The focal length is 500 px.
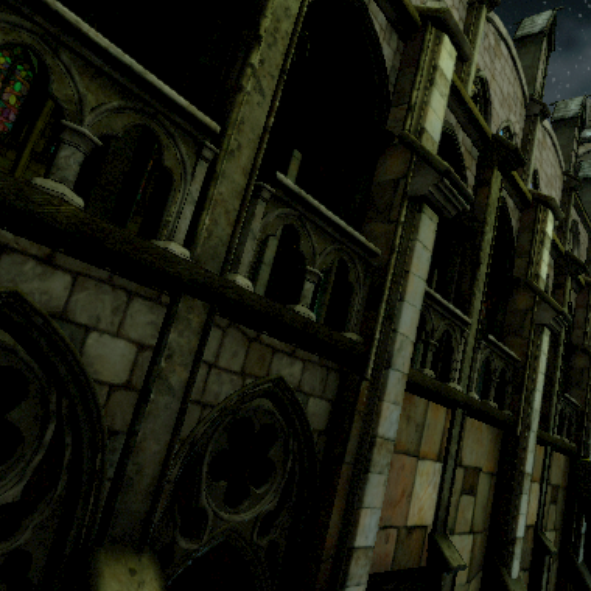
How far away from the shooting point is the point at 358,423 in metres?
6.16

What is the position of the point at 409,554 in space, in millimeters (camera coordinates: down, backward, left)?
(4151, -7789, -1843)

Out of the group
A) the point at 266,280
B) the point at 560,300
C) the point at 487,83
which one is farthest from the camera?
the point at 487,83

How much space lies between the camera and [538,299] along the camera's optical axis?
11.1 m

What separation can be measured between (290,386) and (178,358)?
153cm

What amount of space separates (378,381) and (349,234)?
1934 mm

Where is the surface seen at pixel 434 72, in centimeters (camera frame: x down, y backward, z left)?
(-345, -763, -217)

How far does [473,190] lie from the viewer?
10.1 meters

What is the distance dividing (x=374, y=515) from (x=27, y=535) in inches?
153

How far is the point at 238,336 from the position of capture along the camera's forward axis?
5.19 m

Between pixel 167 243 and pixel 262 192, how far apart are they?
1.29m

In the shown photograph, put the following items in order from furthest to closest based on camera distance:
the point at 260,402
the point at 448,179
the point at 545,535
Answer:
1. the point at 545,535
2. the point at 448,179
3. the point at 260,402

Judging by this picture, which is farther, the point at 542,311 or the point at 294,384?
the point at 542,311

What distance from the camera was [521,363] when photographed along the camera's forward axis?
1090cm

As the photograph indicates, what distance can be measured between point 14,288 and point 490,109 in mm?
17653

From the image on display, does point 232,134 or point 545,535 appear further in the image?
point 545,535

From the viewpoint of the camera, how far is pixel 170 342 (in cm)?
459

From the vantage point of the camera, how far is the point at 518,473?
1028 centimetres

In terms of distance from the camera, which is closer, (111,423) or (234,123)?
(111,423)

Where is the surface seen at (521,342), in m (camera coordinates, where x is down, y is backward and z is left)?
(1.09, -11.06, -5.21)

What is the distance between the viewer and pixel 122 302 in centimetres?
428

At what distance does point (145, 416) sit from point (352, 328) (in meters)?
3.00

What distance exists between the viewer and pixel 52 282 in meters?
3.89
